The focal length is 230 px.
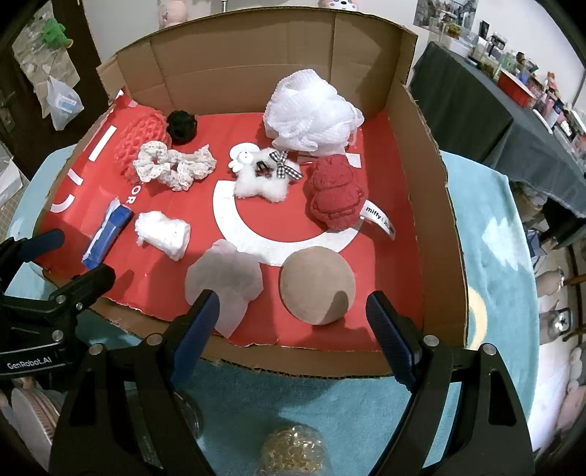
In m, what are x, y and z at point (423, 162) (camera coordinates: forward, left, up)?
(0.136, -0.095, 0.051)

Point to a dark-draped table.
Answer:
(475, 110)

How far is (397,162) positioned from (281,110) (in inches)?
4.54

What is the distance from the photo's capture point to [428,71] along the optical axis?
0.652m

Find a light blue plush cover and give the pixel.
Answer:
(486, 234)

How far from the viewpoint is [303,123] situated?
178 millimetres

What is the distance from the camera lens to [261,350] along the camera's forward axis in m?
0.121

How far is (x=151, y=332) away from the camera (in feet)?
0.362

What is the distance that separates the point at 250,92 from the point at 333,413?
0.321 meters

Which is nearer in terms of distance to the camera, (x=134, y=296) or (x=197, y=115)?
(x=134, y=296)

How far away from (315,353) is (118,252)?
192 mm

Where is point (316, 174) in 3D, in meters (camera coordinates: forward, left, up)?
(0.175, -0.020, 0.047)

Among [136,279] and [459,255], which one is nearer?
[459,255]

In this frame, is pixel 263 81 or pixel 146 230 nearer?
pixel 146 230

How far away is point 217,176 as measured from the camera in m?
0.204

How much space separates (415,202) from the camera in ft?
0.485

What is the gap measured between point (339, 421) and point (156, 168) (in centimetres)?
24.4

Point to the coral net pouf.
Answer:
(141, 141)

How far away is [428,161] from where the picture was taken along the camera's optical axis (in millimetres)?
129

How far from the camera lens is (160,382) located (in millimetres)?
48
